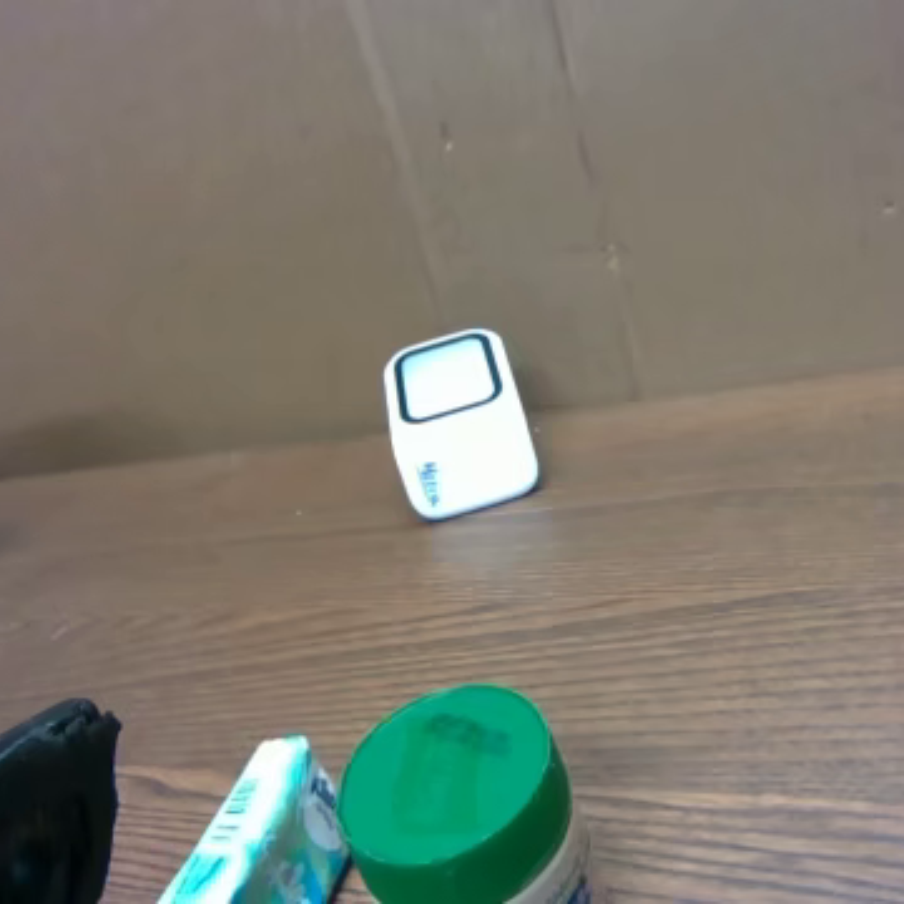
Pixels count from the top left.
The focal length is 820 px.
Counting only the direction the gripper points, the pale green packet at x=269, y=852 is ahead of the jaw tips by 12 cm.
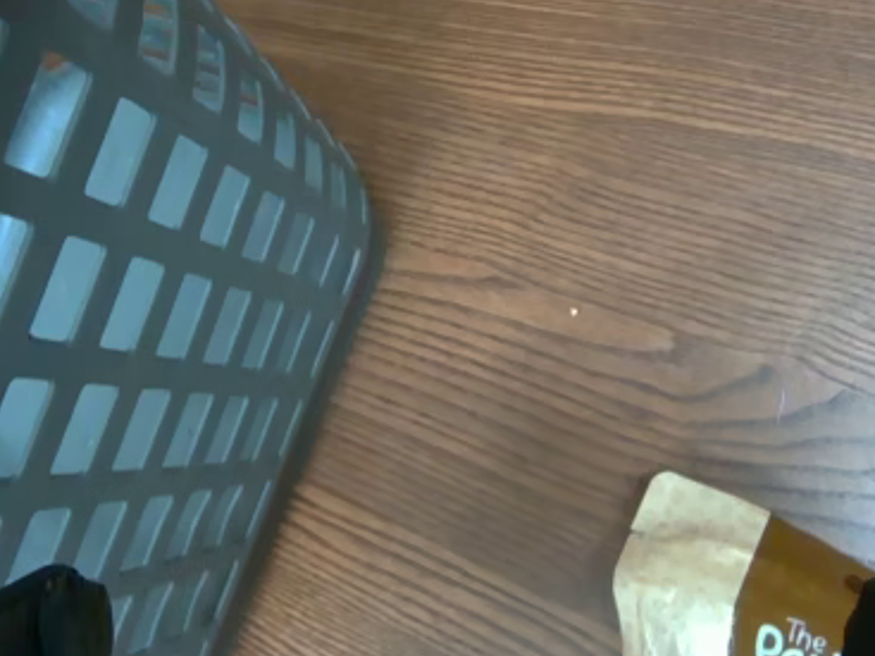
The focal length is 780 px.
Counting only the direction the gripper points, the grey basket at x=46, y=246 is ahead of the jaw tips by 10 cm.
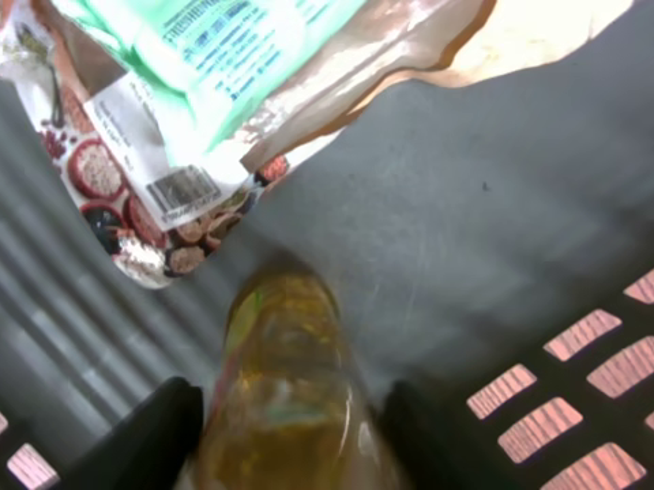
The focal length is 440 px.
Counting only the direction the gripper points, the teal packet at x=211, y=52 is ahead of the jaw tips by 4 cm.
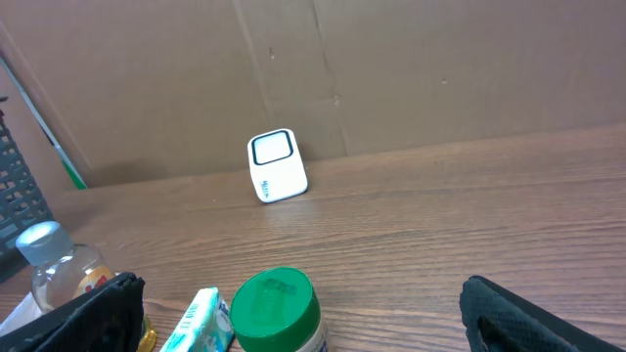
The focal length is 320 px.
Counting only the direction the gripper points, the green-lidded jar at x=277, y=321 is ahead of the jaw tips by 8 cm.
